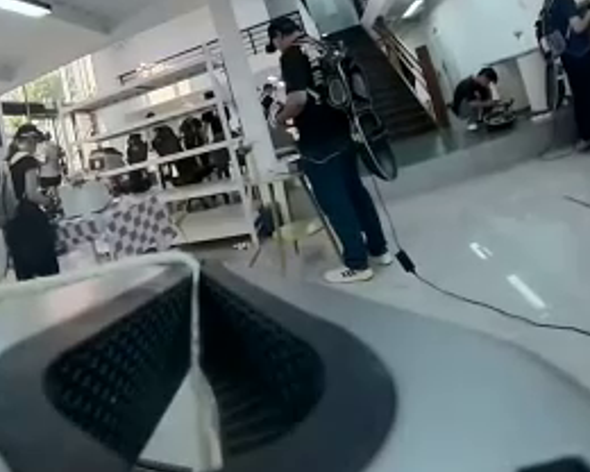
the point at (x=105, y=153) camera distance - 11.1 feet
the point at (x=10, y=46) depth - 9.0 feet
lens-to-point at (x=430, y=282) distance - 6.9 feet
the point at (x=418, y=187) distance from lens - 11.9 feet
camera range to the point at (x=432, y=187) - 11.9 feet
the point at (x=293, y=169) camera depth - 7.8 feet
